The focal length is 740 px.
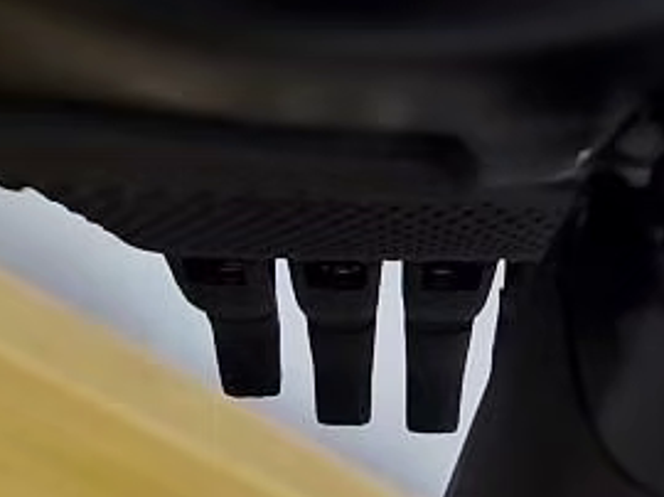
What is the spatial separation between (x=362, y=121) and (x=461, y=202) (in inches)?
0.68

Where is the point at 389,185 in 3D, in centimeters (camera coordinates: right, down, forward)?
(0.5, -0.5, 6.2)

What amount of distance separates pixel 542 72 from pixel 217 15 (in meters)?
0.021

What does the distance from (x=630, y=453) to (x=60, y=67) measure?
48 mm

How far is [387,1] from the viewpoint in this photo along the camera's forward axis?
4.9cm

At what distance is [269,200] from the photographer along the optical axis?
0.077m

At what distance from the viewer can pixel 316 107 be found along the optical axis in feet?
0.180

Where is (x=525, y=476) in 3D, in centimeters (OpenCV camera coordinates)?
(1.6, 1.9, 5.9)

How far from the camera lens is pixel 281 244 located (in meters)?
0.089

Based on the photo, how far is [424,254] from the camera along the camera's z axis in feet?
0.280

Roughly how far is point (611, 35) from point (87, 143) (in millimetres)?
38

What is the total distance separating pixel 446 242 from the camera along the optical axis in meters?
0.081

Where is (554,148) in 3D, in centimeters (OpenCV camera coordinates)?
(1.7, -0.7, 5.6)

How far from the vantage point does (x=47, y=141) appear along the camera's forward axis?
61mm

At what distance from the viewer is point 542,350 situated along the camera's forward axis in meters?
0.059

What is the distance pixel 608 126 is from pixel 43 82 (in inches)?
1.56

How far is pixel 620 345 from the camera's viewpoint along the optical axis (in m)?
0.052
